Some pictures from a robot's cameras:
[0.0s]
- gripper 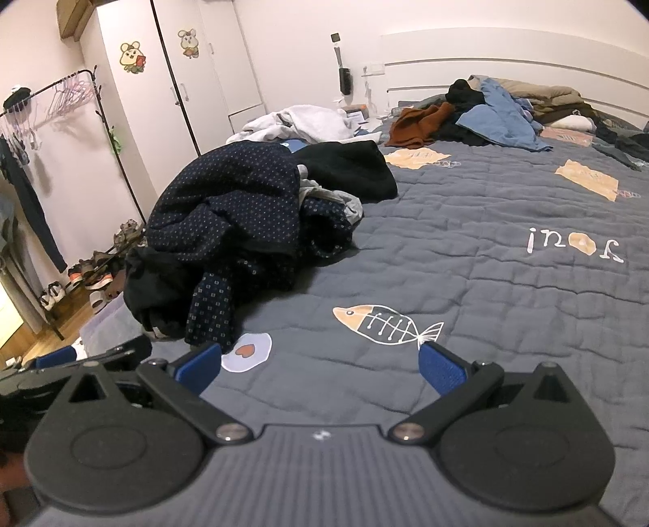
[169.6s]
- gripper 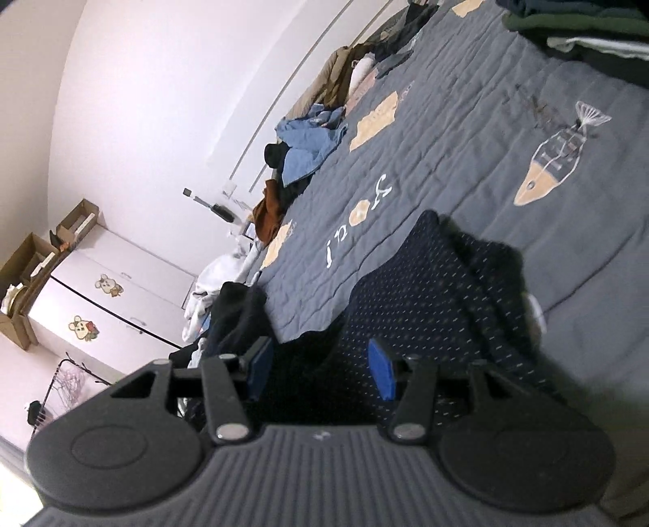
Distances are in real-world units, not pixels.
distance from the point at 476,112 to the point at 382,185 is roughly 213 mm
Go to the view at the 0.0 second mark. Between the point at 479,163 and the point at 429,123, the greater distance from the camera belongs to the point at 429,123.
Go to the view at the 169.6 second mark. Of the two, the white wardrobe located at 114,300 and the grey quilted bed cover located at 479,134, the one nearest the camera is the grey quilted bed cover.
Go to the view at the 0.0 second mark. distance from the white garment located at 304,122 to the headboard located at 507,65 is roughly 1149 mm
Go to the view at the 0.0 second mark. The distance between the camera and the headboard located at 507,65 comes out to 1067 mm.
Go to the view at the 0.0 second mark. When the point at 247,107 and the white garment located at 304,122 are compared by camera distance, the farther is the point at 247,107.
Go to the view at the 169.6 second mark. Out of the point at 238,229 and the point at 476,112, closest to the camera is the point at 476,112.
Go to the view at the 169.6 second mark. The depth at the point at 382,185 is 509 mm.
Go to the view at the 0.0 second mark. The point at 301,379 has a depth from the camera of 320 mm.
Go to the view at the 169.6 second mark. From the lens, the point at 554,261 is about 178 mm away.
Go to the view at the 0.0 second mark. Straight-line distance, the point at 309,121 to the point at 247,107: 1358 mm.
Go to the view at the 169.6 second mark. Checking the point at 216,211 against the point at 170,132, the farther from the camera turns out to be the point at 216,211.
